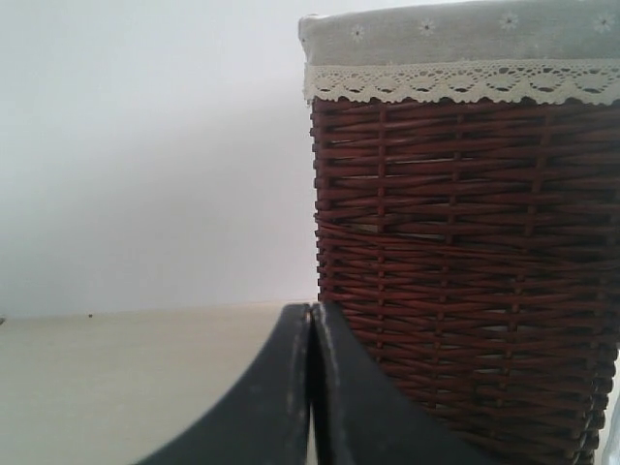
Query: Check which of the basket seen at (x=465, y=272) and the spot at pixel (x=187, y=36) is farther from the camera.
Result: The spot at pixel (x=187, y=36).
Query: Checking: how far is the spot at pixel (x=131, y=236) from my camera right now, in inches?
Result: 26.0 inches.
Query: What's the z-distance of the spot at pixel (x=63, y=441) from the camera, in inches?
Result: 17.4 inches.
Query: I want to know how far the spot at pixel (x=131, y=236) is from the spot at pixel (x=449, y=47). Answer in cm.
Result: 55.4 centimeters.
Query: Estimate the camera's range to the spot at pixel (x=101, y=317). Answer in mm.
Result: 680 millimeters.
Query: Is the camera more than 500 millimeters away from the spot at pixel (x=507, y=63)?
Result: Nope.
